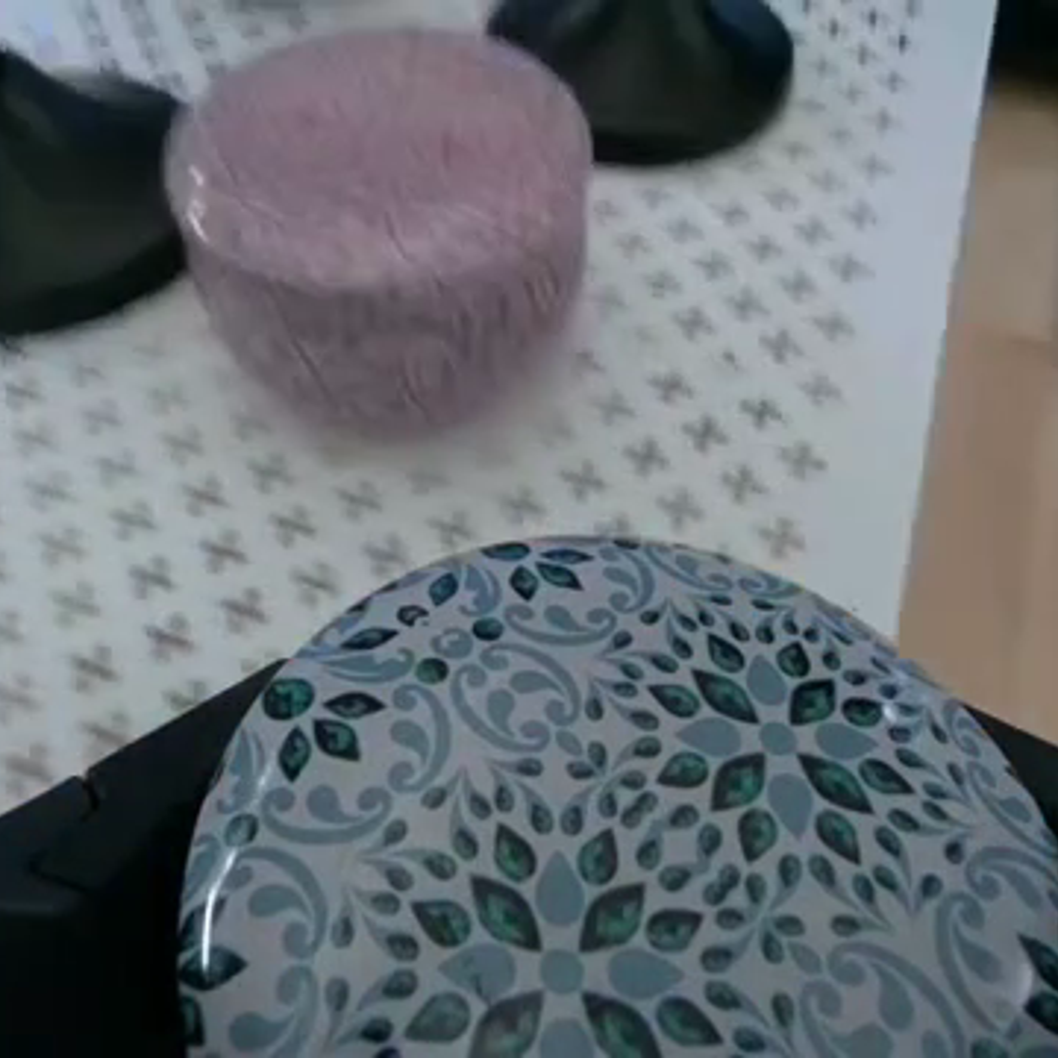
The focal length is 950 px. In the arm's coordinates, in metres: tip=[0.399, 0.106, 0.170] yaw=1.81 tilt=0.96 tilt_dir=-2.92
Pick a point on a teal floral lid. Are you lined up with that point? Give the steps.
Teal floral lid: pixel (609, 809)
Spot straight below the gripper: (572, 704)
Error right in the picture: about -0.002 m
Error up in the picture: about -0.024 m
Picture right, in the arm's axes = (cos(yaw), sin(yaw)) = (cos(1.81), sin(1.81)) = (-0.237, 0.972)
Picture up, in the arm's axes = (-sin(yaw), cos(yaw)) = (-0.972, -0.237)
Move = error right * picture right + error up * picture up = -0.002 * (-0.237, 0.972) + (-0.024) * (-0.972, -0.237) = (0.024, 0.004) m
Target = tip + move = (0.399, 0.106) + (0.024, 0.004) = (0.423, 0.110) m
Length of the move = sqrt(0.024^2 + 0.004^2) = 0.024 m
Lined up (within 0.02 m)? 0.024 >= 0.02, so no
